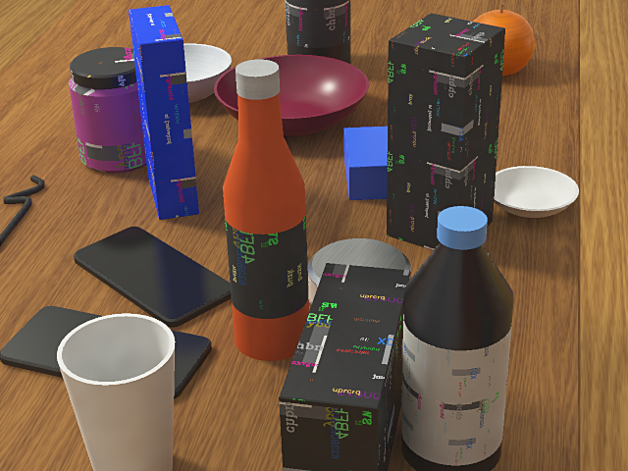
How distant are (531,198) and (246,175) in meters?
0.37

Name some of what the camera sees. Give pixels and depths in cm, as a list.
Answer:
- phone [154, 276]: 96.3 cm
- bottle [455, 351]: 69.8 cm

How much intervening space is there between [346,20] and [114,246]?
0.45m

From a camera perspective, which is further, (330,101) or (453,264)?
(330,101)

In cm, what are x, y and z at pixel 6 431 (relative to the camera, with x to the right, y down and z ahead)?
(-22.1, 14.1, 81.1)

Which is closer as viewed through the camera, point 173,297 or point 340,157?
point 173,297

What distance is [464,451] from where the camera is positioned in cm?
74.2

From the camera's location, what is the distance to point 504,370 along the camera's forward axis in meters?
0.73

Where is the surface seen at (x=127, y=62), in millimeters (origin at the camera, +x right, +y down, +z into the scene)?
(-184, -170, 1108)

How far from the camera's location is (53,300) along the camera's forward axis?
0.95 metres

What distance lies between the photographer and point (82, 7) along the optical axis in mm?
1553

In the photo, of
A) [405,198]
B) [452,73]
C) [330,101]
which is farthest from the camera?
[330,101]

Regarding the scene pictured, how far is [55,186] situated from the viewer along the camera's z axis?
1119 millimetres

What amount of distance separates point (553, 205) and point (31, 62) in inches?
27.14

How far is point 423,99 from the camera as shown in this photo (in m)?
0.93

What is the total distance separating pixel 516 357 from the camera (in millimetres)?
868

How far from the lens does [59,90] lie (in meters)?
1.32

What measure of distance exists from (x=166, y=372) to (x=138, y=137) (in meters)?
0.46
